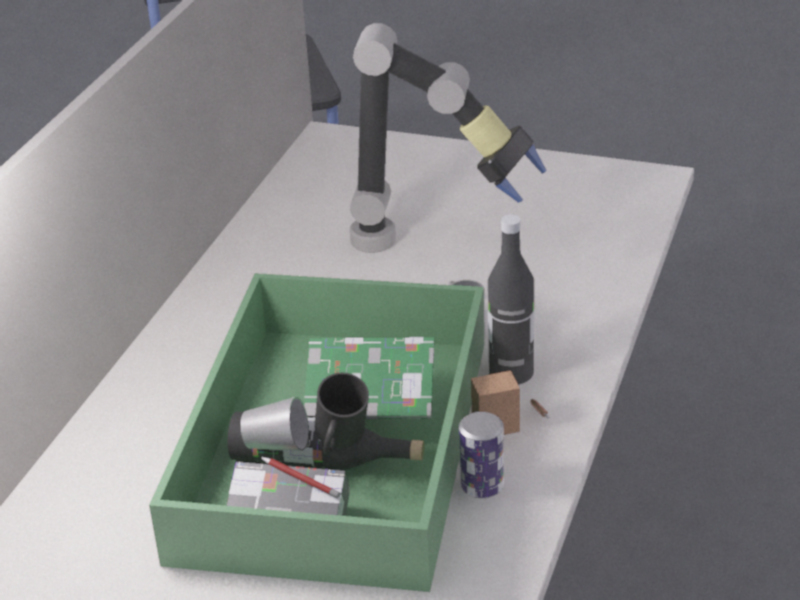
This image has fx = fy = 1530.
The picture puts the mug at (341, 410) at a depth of 237cm.
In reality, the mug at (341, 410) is 8cm wide.
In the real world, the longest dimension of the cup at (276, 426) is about 11cm.
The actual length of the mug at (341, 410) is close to 11cm.
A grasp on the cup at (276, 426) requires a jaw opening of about 7cm.
